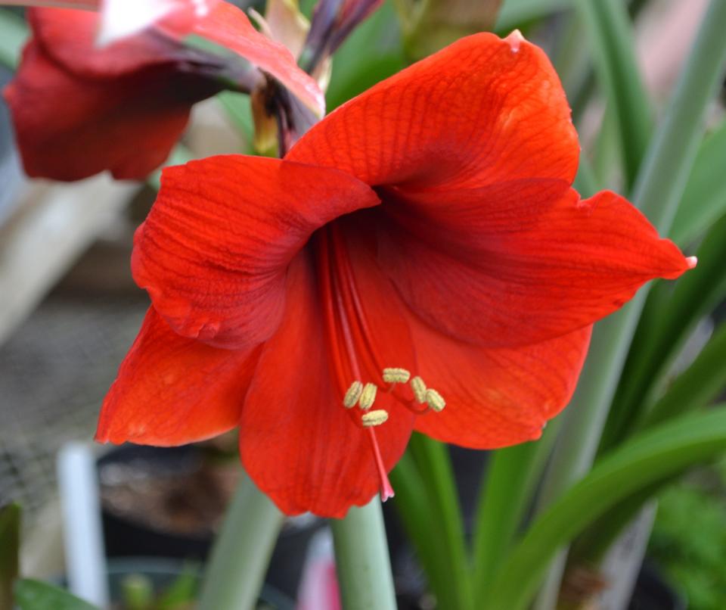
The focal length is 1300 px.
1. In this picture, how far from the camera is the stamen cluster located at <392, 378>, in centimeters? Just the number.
35.3
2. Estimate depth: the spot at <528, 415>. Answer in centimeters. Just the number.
36.4
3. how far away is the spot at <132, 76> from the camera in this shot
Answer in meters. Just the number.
0.356
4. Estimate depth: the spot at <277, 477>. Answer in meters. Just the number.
0.350
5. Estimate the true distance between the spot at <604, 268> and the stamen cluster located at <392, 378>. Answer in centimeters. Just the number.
6.5
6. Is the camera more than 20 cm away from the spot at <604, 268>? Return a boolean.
true
